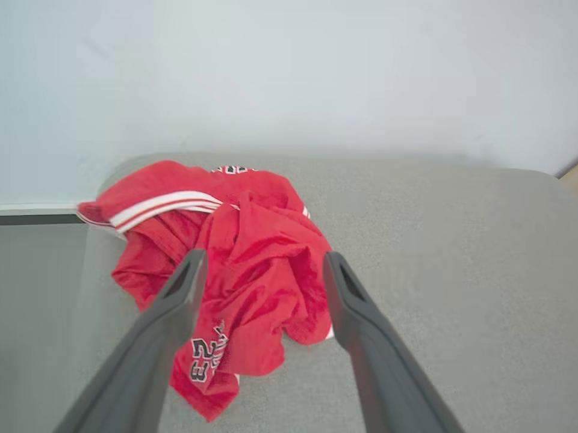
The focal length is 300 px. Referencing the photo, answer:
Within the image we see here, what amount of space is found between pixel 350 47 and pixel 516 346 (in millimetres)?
477

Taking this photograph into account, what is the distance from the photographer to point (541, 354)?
1.180 ft

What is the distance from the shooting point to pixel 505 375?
0.333 m

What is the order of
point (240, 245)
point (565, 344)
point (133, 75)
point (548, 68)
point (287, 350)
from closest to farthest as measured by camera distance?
point (240, 245) → point (287, 350) → point (565, 344) → point (133, 75) → point (548, 68)

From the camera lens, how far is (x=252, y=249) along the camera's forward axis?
25.6cm

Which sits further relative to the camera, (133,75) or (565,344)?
(133,75)

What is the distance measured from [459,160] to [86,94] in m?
0.753

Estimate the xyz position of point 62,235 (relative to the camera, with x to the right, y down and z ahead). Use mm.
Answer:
(-567, 45, 676)

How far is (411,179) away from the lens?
51.2 cm

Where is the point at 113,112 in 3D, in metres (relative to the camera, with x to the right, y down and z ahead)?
(-0.302, -0.180, 0.489)

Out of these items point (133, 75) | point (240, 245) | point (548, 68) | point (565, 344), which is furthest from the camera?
point (548, 68)

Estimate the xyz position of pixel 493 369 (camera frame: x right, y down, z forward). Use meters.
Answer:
(0.237, 0.177, 0.333)

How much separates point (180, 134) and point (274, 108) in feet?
0.594

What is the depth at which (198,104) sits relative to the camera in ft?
1.661

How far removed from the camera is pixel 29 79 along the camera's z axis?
42.3 centimetres

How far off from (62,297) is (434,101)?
0.862 metres

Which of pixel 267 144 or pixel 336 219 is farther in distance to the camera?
pixel 267 144

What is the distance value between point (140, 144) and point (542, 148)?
87.3cm

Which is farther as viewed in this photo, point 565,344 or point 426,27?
point 426,27

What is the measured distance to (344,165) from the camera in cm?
50.1

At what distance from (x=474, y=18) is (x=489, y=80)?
126 millimetres

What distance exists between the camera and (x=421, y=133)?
62.3cm

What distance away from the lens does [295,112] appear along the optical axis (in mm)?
550
